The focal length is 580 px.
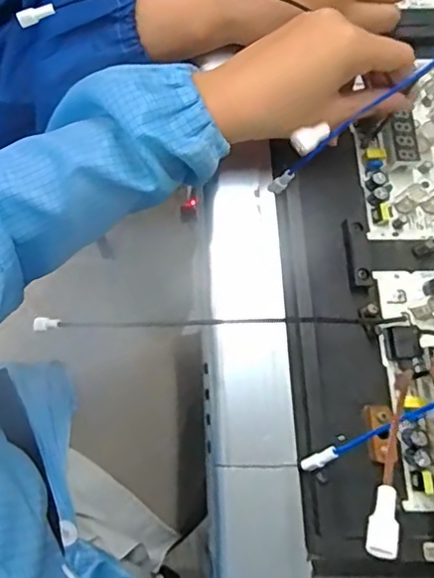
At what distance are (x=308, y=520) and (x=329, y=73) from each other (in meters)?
0.252

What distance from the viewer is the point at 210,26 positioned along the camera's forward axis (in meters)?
0.383

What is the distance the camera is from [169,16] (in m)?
0.377

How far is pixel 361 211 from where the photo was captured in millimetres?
407

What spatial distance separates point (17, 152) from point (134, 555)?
1.212 feet

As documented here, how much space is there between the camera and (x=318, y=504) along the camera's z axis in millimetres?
364

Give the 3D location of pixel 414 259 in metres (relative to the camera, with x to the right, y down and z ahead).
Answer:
(0.126, -0.024, 0.403)

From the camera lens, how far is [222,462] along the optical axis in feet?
1.189

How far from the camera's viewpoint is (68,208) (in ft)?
1.128

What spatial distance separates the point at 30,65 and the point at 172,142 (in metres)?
0.156

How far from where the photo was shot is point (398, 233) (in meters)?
0.404

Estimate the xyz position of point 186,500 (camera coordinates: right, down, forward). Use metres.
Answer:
(-0.036, 0.200, 0.618)

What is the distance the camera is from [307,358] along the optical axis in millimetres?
399

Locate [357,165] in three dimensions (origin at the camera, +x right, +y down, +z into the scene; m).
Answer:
(0.096, -0.090, 0.414)

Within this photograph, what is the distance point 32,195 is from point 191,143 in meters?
0.103

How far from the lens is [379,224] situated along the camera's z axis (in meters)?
0.402
